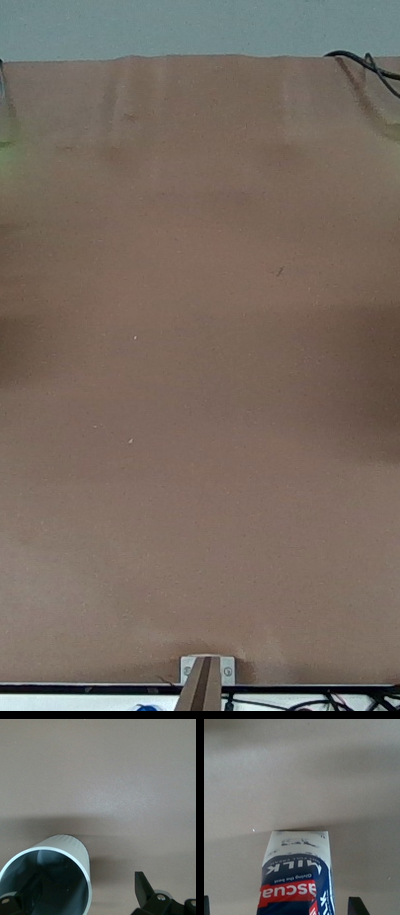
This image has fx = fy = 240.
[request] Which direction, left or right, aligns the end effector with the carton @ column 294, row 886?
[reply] right
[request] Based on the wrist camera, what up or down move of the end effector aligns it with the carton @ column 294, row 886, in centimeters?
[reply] 1.8 up
